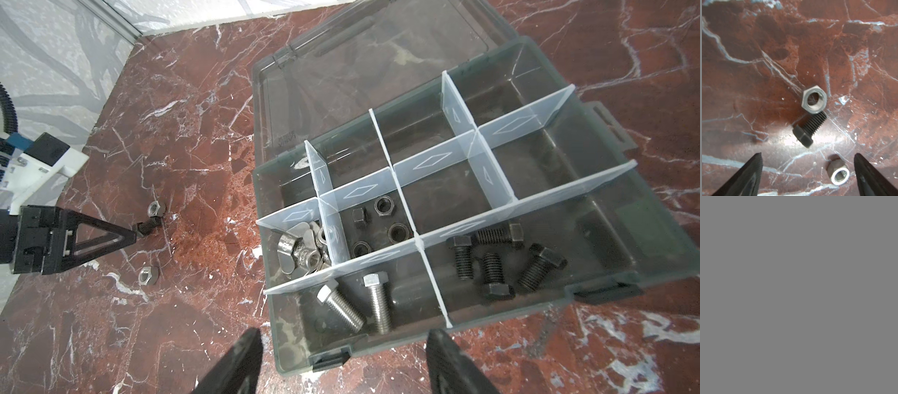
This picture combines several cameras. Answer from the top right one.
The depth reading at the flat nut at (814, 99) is 11.5 centimeters.
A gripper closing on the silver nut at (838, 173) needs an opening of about 2.5 centimeters.
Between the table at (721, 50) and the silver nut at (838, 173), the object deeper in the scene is the silver nut.
